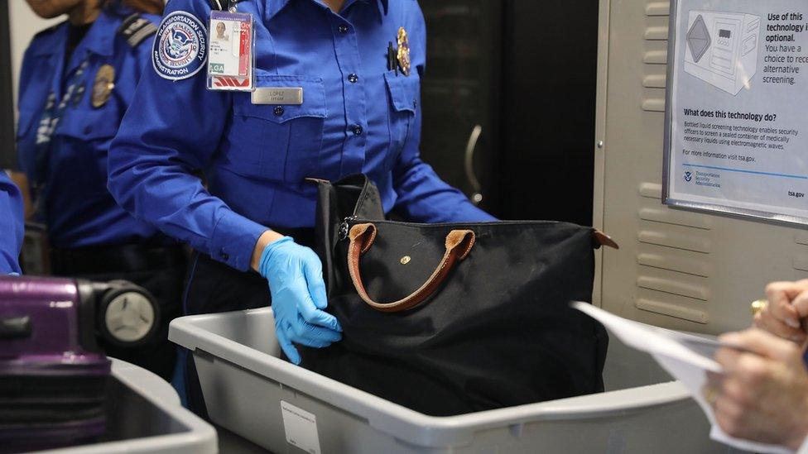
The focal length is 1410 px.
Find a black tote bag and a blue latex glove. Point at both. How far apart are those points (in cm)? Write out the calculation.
Black tote bag: pixel (454, 307), depth ~ 162.1 cm
Blue latex glove: pixel (298, 298), depth ~ 176.7 cm
Difference across the image ~ 19.1 cm
Depth difference = 176.7 - 162.1 = 14.6 cm
Straight-line distance = sqrt(difference across the image**2 + depth difference**2) = sqrt(19.1**2 + 14.6**2) = 24.0 cm
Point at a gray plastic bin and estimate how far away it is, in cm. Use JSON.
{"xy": [401, 428], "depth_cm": 146.0}
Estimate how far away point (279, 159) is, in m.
1.900
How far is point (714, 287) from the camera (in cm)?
184.5
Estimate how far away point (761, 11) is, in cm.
173.6
